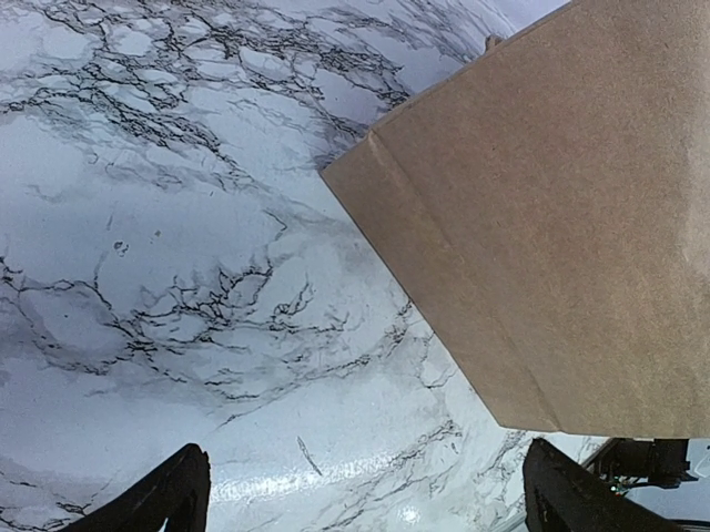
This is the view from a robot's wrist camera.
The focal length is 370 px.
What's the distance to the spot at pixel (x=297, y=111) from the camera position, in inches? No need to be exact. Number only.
9
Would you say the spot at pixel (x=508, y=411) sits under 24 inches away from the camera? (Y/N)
Y
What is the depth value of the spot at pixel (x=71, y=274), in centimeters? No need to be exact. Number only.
14
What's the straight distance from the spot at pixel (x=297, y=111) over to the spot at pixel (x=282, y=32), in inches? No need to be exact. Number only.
3
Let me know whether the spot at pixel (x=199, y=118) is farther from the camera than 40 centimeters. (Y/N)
N
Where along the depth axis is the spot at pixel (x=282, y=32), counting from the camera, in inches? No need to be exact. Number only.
9
